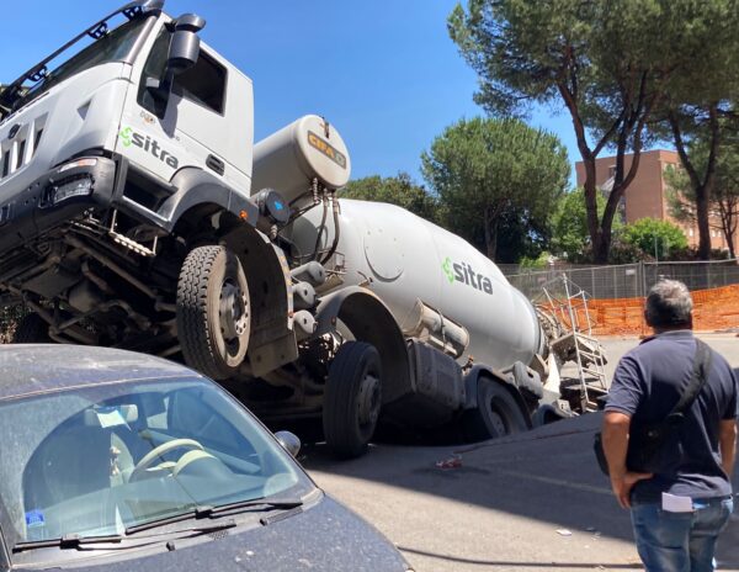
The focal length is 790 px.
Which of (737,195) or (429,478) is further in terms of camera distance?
(737,195)

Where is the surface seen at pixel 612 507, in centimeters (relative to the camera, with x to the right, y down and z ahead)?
(173, 157, 562)

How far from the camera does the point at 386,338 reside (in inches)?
328

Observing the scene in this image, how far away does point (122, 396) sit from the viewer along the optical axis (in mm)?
3113

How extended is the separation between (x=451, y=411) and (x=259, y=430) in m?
5.57

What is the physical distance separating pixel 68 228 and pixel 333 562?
3667 millimetres

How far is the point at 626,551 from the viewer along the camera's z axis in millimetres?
4816

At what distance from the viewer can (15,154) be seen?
581 centimetres

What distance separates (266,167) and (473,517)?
3.87 m

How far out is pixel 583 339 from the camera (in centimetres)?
1359

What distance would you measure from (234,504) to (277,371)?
473 centimetres

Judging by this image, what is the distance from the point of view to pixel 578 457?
6922 millimetres

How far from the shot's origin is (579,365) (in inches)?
512

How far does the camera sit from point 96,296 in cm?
610

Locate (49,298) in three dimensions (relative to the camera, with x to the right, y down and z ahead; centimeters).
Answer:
(-254, 10, 629)

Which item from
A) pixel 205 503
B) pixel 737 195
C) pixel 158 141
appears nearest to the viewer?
pixel 205 503

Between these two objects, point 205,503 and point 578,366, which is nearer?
point 205,503

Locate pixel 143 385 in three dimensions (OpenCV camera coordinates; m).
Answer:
(-0.93, 0.41, 3.23)

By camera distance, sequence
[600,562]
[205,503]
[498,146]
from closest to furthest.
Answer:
[205,503]
[600,562]
[498,146]

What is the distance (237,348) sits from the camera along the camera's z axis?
6352 mm

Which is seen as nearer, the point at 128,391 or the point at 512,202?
the point at 128,391

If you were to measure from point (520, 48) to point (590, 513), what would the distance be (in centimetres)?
2673

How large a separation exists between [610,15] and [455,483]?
24.4 metres
